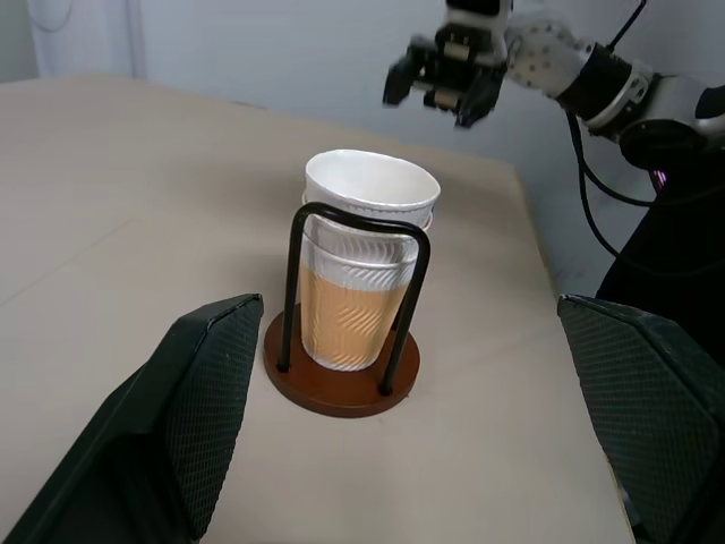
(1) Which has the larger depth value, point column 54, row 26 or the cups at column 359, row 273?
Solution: The more distant is point column 54, row 26.
